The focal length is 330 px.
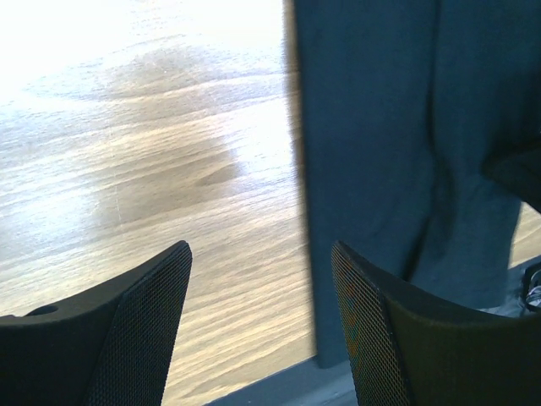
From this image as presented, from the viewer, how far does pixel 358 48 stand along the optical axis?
205 mm

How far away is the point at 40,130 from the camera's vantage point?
0.532 ft

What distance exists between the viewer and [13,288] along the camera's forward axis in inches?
7.21

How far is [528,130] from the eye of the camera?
0.286m

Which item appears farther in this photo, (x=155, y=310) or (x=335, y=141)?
(x=335, y=141)

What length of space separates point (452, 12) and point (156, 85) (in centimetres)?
19.9

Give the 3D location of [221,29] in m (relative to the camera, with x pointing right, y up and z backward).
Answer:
(-0.027, 0.096, -0.176)

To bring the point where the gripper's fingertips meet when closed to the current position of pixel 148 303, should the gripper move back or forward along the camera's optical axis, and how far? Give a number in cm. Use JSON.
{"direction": "back", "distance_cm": 5.1}

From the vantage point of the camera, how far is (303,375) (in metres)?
0.295

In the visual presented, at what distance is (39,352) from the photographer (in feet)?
0.177

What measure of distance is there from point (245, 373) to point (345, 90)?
0.230 m

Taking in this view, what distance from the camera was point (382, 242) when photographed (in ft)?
0.886

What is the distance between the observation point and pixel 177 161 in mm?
191

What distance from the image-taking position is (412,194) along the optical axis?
10.42 inches

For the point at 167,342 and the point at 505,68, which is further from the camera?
the point at 505,68

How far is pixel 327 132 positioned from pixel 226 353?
0.594 ft

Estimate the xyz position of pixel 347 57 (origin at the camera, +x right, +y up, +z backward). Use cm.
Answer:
(4.7, 9.3, -20.4)

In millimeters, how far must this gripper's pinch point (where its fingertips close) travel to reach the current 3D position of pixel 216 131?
80

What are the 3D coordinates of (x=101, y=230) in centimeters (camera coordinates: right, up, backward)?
(-9.9, -1.3, -19.0)

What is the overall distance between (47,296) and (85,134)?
3.87 inches

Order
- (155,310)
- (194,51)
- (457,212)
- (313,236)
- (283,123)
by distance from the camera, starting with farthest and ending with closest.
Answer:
(457,212) → (313,236) → (283,123) → (194,51) → (155,310)

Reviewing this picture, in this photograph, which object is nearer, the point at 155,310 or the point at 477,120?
the point at 155,310

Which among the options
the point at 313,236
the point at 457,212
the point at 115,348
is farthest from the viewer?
the point at 457,212

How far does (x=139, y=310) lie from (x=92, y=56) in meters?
0.133

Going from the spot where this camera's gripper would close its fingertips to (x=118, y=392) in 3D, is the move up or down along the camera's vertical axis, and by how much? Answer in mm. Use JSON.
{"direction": "down", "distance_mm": 30}

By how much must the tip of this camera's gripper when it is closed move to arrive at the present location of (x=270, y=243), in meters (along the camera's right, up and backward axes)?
(0.004, -0.009, -0.084)

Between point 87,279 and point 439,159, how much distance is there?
0.264 m
